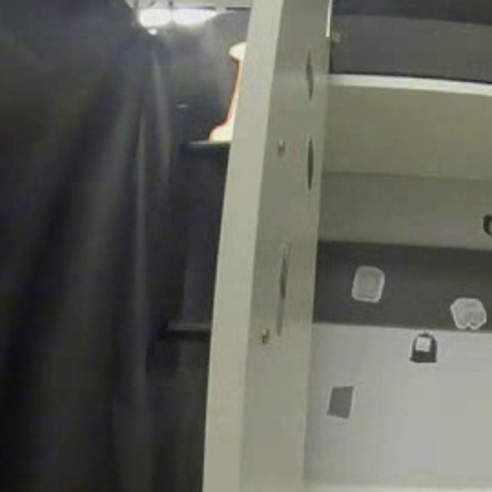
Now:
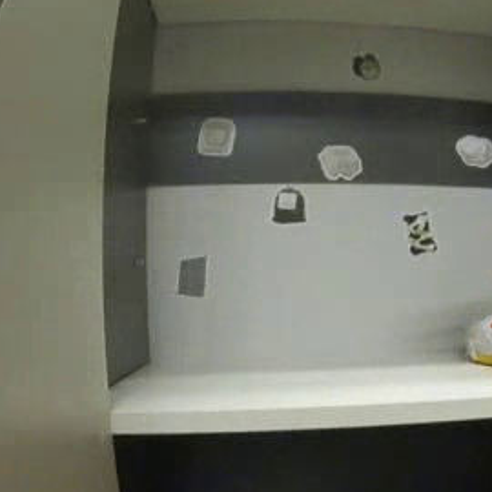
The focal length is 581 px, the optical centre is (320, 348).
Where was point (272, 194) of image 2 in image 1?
[411, 337]
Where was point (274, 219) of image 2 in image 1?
[411, 359]
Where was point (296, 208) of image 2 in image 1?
[429, 350]
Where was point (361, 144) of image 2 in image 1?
[486, 297]
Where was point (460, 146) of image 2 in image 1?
out of view
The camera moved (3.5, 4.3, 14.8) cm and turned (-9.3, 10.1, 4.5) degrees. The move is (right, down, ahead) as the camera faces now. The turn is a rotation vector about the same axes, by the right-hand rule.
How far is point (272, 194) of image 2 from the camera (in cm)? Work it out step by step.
Match in image 1: (411, 337)
Lens distortion: too large to triangulate
Depth ≈ 62.8 cm
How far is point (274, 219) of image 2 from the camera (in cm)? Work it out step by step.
Match in image 1: (411, 359)
Lens distortion: too large to triangulate
Depth ≈ 63.3 cm
